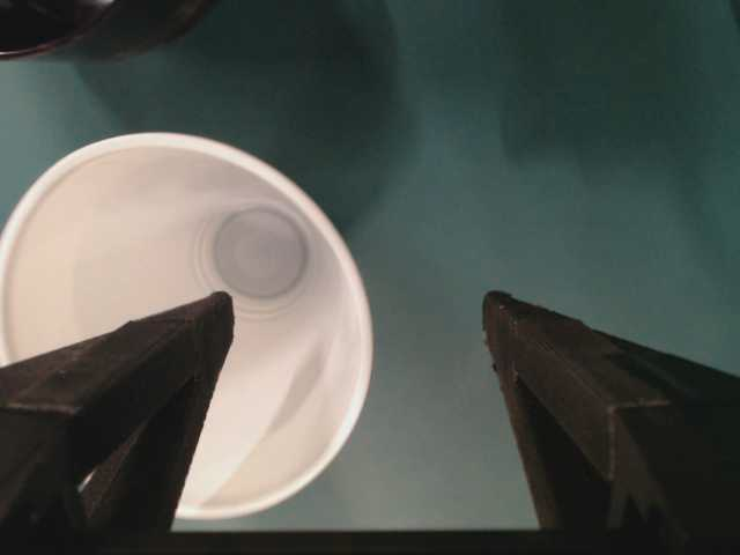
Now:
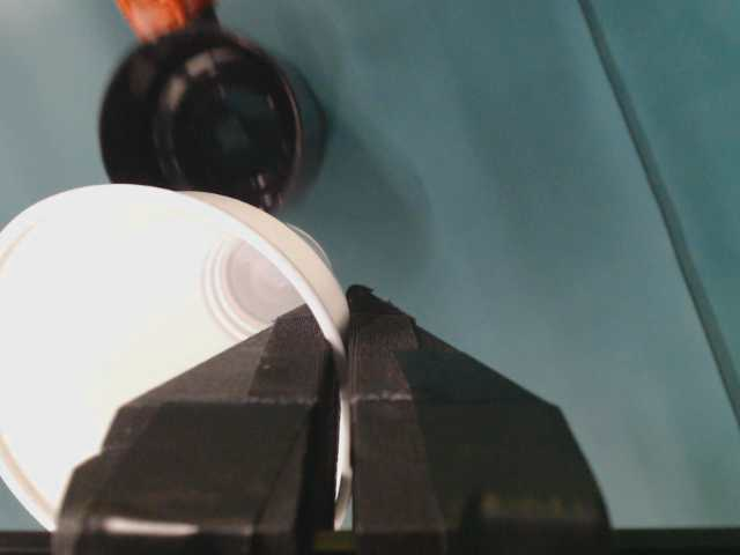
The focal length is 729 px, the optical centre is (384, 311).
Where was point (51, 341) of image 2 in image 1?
out of view
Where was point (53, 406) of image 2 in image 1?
out of view
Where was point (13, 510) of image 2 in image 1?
out of view
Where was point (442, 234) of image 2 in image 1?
[412, 78]
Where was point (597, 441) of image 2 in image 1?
hidden
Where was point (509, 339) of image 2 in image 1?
[510, 243]
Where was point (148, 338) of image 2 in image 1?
out of view
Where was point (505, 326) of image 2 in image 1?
[506, 223]
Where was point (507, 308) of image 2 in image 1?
[508, 195]
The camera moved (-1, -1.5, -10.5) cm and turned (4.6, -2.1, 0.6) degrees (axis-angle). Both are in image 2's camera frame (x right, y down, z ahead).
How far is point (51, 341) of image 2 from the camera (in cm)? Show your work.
Same point in image 1: out of view, so can't triangulate
Depth by eye ≈ 13.5 cm
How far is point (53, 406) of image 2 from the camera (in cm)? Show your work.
Same point in image 1: out of view, so can't triangulate
Depth by eye ≈ 13.5 cm
